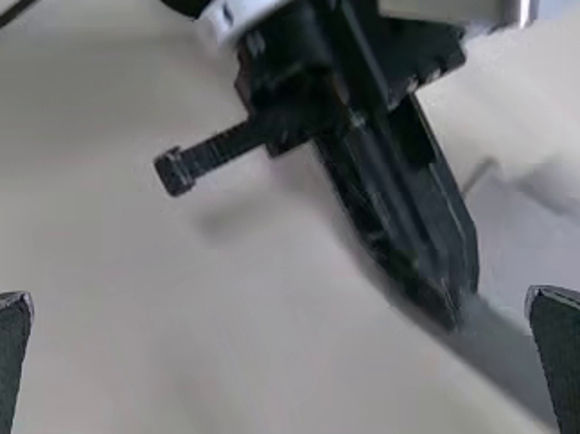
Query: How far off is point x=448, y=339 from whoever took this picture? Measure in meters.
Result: 0.238 meters
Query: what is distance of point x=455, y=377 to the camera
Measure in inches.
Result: 9.0 inches
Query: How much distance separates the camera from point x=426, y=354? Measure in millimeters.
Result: 233 millimeters
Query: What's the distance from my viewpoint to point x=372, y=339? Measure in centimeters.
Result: 23.2 centimeters
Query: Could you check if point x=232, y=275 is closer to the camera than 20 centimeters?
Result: no
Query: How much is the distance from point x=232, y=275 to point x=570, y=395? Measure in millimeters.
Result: 153 millimeters
